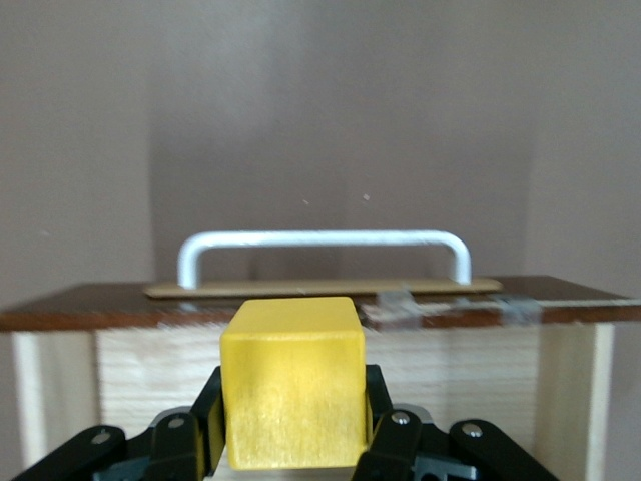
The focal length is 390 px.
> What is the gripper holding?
The gripper is holding a yellow block.
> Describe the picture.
A black gripper holds a yellow block in front of a wooden box-like structure with a dark brown top and a pale metal handle, against a plain grayish wall.
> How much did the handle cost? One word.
Unknown
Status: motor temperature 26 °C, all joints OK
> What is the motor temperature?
26 °C
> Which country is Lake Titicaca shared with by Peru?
Peru shares Lake Titicaca with Bolivia.
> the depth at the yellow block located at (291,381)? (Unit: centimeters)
13.5
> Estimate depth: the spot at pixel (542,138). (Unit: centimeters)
35.9
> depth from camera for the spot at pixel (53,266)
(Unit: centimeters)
34.8
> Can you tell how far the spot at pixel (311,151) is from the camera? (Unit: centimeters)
34.8
